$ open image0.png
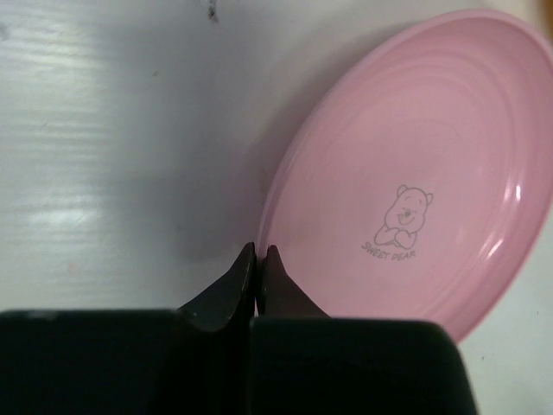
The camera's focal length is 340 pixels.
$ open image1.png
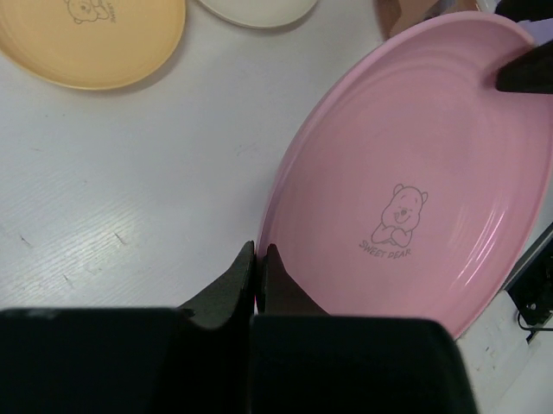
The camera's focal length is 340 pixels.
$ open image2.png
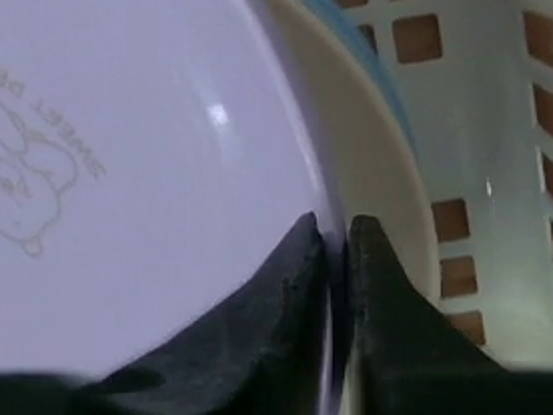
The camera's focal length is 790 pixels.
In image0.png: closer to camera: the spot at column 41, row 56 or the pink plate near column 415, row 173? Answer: The spot at column 41, row 56 is the nearer one.
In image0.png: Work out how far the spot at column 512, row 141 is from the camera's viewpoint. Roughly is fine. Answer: The spot at column 512, row 141 sits about 0.19 m away.
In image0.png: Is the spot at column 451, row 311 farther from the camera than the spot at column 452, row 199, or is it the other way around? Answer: My answer is the spot at column 451, row 311.
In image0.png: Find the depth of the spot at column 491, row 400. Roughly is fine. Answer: Approximately 0.32 m.
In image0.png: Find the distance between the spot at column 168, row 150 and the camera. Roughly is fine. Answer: Roughly 0.14 m from the viewpoint.
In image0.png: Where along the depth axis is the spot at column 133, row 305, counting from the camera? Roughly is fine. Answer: 0.15 m, roughly.
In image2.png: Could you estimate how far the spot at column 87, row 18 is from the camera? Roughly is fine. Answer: Approximately 0.16 m.
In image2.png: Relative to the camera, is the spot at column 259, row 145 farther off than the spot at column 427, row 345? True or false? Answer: True
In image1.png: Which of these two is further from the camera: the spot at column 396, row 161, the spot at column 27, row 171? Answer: It's the spot at column 27, row 171.
